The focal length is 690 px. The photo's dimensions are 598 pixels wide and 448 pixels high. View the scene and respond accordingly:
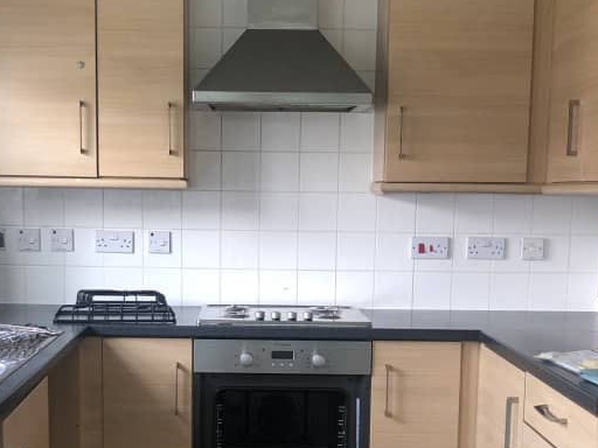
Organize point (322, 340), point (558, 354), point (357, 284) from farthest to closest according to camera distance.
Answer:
point (357, 284) → point (322, 340) → point (558, 354)

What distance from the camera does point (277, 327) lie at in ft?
7.60

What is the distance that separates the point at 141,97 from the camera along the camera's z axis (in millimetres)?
2429

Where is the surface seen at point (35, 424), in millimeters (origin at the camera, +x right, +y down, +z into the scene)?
(-697, 530, 1771)

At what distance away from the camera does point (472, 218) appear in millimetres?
2824

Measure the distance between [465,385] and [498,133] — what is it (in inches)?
35.6

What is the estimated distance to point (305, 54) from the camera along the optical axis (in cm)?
247

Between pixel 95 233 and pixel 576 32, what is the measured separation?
1911mm

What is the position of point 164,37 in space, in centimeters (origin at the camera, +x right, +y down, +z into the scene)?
(-47, -65, 242)

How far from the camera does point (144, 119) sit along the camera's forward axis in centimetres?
243

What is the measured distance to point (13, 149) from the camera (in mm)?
2417

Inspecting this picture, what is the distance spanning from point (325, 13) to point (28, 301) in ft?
5.45

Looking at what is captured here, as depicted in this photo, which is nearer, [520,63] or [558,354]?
[558,354]

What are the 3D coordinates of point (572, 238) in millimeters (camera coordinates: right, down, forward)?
(1117, 61, 2851)

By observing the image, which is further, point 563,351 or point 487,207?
point 487,207

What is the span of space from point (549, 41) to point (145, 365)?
1824 millimetres

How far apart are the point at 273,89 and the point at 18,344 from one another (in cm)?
115

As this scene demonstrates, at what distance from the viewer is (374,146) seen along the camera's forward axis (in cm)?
275

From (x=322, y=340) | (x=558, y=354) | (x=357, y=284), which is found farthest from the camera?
(x=357, y=284)

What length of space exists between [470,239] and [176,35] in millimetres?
1396

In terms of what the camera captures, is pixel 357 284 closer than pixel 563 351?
No

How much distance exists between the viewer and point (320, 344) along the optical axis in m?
2.32

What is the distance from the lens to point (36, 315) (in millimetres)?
2497
